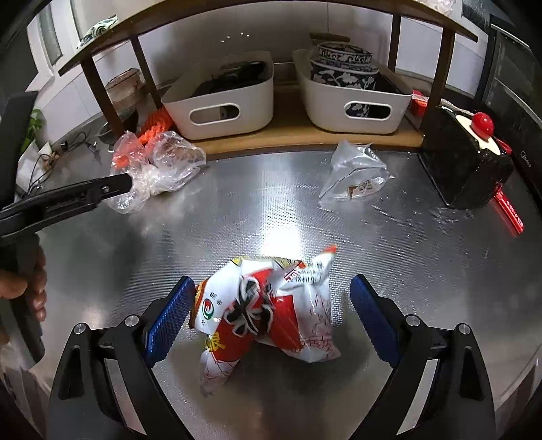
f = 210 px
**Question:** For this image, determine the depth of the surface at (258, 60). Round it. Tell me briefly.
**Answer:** About 12 inches.

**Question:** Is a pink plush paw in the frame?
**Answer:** Nope.

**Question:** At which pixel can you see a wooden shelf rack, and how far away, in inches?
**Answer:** (288, 135), 9 inches

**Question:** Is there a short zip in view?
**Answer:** Nope.

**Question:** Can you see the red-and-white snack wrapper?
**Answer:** Yep.

